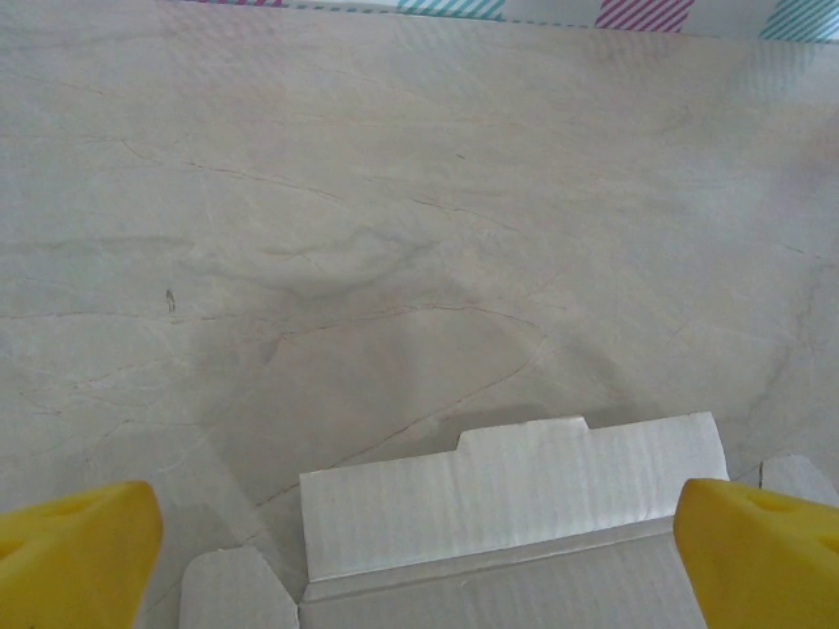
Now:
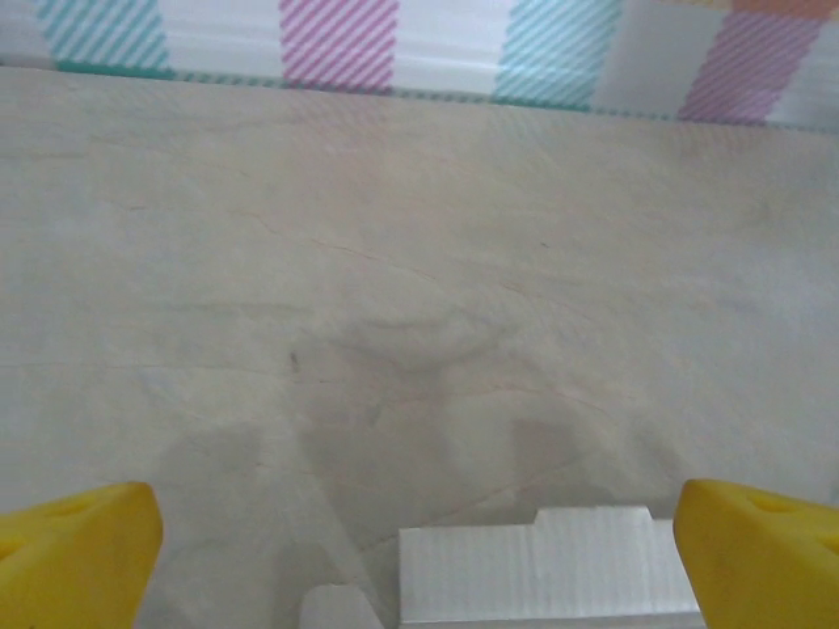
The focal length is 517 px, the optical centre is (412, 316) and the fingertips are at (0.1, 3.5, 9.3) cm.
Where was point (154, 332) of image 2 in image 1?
out of view
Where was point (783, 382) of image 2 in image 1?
[714, 280]
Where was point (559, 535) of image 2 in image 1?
[486, 459]
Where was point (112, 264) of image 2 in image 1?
out of view
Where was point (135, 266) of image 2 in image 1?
out of view
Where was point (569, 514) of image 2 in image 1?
[497, 434]
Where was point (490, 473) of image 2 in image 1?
[409, 402]
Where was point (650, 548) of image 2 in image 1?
[589, 460]
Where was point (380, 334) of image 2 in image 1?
[275, 262]
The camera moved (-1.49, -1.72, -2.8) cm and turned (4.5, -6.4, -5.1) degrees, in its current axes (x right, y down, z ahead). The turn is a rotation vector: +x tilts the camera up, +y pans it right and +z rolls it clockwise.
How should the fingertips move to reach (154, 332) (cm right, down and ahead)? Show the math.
Match in image 1: out of view, so can't triangulate
Estimated depth ≈ 22.0 cm
Right of the camera = (x - centre x) · depth / focal length = (154 - 412) · 22.0 / 517 = -11.0 cm
Down from the camera = (y - centre y) · depth / focal length = (332 - 316) · 22.0 / 517 = 0.7 cm
Offset = (right, down, depth) - fingertips = (-11.0, 0.7, 22.0) - (0.1, 3.5, 9.3) = (-11.1, -2.8, 12.7) cm
Would the fingertips close on that exact spot? no
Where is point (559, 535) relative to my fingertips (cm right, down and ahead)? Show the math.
Match in image 1: (486, 459)
Lens distortion: small
With the camera's turn undone = (486, 459) rotated by (-4.5, 6.4, 5.1) degrees = (533, 516)
Disparity in x = 533 - 559 = -26 px
Pixels from centre = 533 - 412 = 121 px
Depth = (focal length · move right - pixels from centre · move ahead) / disparity = (517 · (-1.49) - 121 · (-2.8)) / (-26) = (-770.33 - (-338.8)) / (-26) = -431.53 / (-26) = 16.6 cm
Right of the camera = (x - centre x) · depth / focal length = (559 - 412) · 16.6 / 517 = 4.7 cm
Down from the camera = (y - centre y) · depth / focal length = (535 - 316) · 16.6 / 517 = 7.0 cm
Offset = (right, down, depth) - fingertips = (4.7, 7.0, 16.6) - (0.1, 3.5, 9.3) = (4.6, 3.5, 7.3) cm
Would the fingertips close on that exact spot? no
